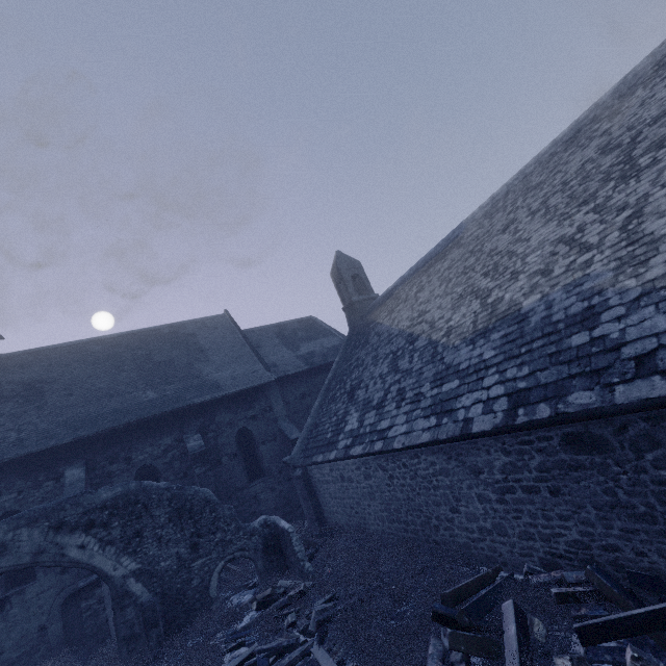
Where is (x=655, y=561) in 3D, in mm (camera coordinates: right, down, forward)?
(4311, 3057, 4457)

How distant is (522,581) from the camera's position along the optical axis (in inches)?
225

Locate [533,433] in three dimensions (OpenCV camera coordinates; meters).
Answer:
(3.33, 1.67, 5.54)

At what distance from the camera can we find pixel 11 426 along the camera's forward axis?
13.6 m

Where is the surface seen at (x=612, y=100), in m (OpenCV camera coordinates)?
(7.13, -5.93, 8.49)

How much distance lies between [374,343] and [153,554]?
33.8 feet

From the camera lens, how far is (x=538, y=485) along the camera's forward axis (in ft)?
18.5

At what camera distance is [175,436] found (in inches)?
595

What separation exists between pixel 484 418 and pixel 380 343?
7.54 metres

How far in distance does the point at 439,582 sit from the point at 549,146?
11.9 metres

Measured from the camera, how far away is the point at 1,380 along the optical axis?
15602 mm

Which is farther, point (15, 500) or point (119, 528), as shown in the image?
point (15, 500)

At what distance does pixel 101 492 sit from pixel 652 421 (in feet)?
41.9

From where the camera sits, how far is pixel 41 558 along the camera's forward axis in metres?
8.86

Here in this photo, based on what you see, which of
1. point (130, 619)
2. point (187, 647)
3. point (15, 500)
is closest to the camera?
point (187, 647)

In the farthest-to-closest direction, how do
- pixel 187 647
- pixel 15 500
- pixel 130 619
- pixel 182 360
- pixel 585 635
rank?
pixel 182 360 > pixel 15 500 > pixel 130 619 > pixel 187 647 > pixel 585 635

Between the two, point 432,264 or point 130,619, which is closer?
point 130,619

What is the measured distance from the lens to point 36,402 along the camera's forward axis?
14.8 m

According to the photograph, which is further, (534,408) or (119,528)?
(119,528)

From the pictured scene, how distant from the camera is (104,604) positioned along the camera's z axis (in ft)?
36.3

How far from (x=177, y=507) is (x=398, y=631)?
7.56m

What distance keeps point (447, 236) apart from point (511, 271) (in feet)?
19.6

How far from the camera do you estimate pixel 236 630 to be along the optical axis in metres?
8.69
